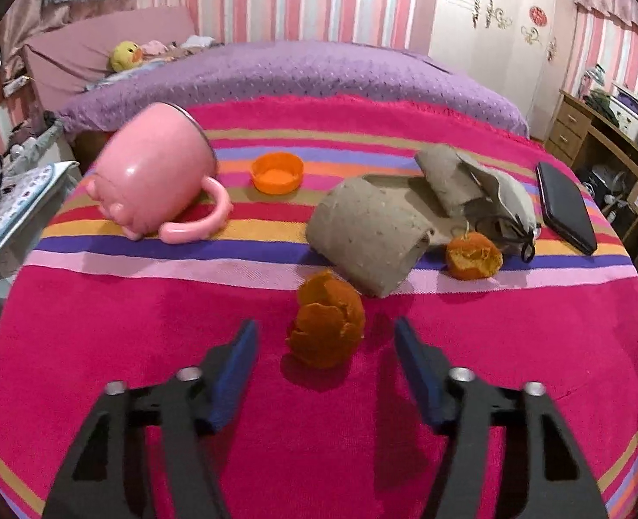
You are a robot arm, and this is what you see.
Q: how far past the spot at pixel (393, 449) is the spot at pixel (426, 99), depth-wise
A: Looks like 642 mm.
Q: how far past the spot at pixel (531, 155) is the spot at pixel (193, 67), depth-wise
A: Looks like 547 mm.
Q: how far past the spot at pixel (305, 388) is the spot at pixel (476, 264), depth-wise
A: Looks like 31 mm.
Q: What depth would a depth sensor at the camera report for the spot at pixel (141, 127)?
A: 123 mm.
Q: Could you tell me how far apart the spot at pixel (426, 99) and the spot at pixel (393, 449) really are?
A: Close to 949 mm.
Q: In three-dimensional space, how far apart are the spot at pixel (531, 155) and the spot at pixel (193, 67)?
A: Around 1201 mm, point to point.
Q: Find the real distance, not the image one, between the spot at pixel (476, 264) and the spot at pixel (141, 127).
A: Approximately 220 mm.
